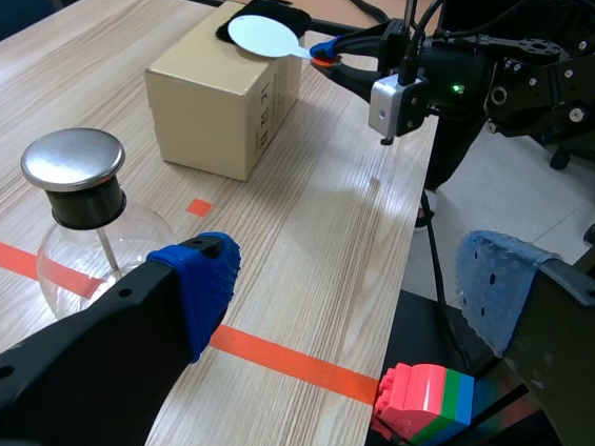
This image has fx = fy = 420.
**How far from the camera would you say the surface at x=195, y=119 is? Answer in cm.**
39.1 cm

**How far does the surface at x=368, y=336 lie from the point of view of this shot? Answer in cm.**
33.0 cm

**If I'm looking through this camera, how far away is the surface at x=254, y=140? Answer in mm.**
415 mm

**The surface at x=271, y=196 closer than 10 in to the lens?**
no

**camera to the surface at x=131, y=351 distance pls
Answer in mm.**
85 mm

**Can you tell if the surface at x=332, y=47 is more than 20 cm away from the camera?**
yes

